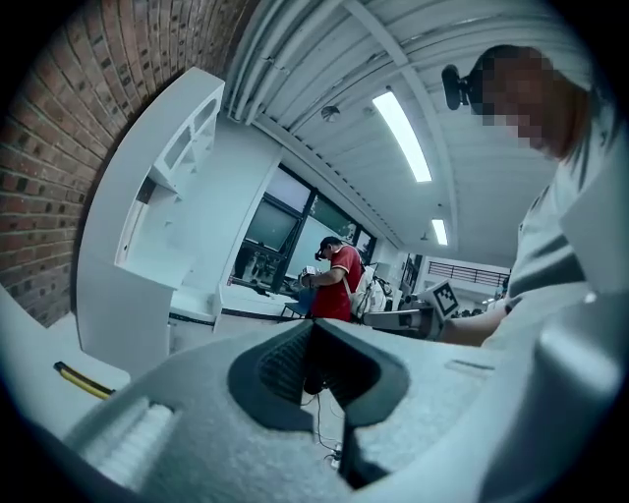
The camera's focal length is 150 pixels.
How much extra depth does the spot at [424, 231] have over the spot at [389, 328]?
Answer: ~9.9 ft
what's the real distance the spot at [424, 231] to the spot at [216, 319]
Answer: ~14.0 ft
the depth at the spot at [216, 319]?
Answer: ~2.3 ft
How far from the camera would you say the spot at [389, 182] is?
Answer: ~7.5 ft
